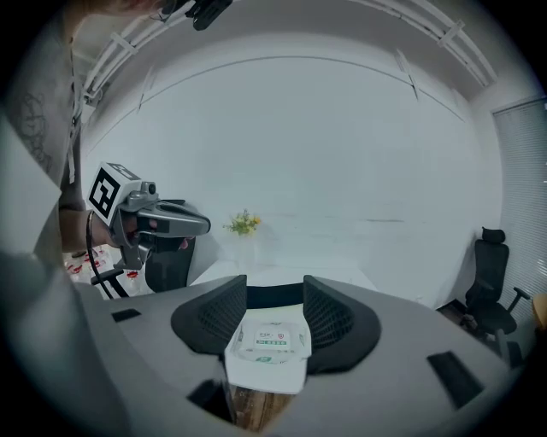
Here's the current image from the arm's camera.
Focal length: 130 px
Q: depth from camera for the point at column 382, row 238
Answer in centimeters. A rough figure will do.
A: 62
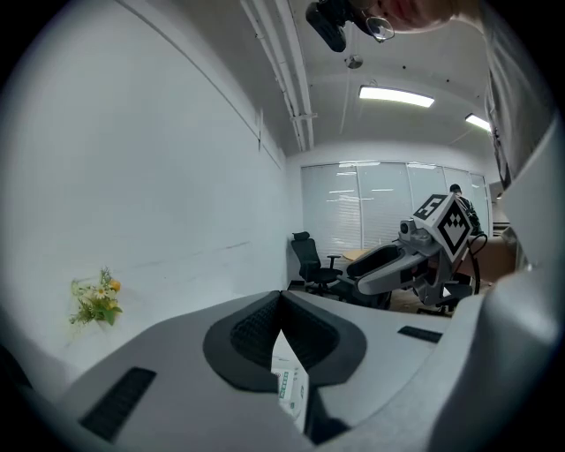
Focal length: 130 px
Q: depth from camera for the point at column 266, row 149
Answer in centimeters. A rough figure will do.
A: 144
